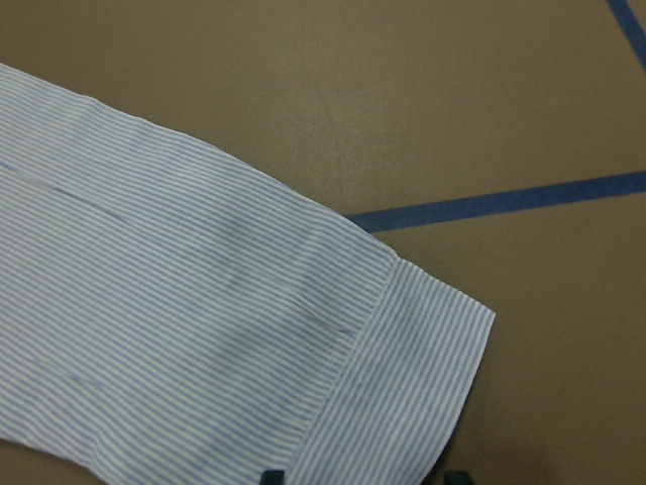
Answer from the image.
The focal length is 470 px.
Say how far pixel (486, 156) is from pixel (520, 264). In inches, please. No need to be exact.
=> 2 inches
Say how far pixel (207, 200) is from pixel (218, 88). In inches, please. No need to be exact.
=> 3 inches
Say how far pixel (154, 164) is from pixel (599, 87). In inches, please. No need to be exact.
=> 8 inches
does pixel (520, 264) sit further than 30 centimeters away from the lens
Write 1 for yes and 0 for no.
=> 0
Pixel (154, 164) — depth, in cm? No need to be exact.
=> 22 centimeters
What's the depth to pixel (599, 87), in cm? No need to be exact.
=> 22 centimeters
